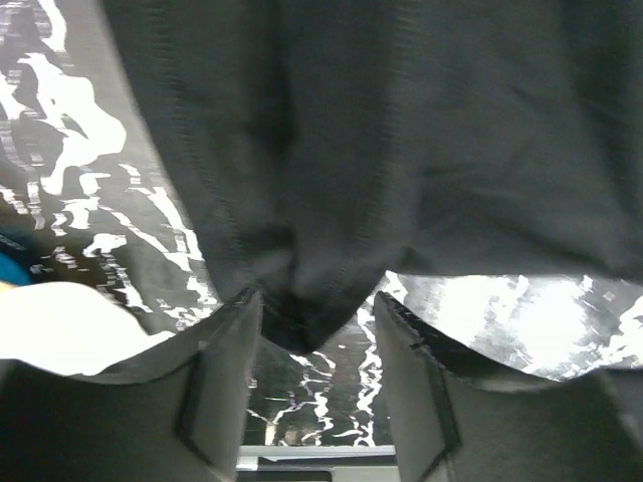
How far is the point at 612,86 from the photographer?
0.145 metres

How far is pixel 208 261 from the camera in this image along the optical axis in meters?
0.198

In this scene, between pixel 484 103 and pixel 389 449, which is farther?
pixel 389 449

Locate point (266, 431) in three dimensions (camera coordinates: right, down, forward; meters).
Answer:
(-0.047, 0.154, 0.322)

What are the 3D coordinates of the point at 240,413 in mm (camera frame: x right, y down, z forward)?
(-23, 48, 111)

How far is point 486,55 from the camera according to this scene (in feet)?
0.453

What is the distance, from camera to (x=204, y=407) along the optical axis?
8.2cm

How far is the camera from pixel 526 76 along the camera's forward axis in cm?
14.3

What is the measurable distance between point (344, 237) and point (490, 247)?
0.242 feet

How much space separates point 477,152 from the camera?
0.162 m

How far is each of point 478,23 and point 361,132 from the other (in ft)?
0.177

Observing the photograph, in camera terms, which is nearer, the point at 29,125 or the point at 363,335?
the point at 29,125

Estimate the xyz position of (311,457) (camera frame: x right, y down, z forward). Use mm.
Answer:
(-10, 196, 358)

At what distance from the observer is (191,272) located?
0.666ft

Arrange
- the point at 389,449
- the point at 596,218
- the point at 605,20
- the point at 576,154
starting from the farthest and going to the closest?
the point at 389,449 → the point at 596,218 → the point at 576,154 → the point at 605,20

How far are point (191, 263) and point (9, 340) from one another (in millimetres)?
87

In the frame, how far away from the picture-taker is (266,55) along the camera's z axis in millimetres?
136

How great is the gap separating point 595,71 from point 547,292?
0.123m

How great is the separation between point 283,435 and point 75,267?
21.8 cm

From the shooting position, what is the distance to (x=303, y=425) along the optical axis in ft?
1.036

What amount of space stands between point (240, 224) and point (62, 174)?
77 mm

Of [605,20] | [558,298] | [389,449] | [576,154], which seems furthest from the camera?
[389,449]

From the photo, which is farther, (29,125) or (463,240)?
(463,240)
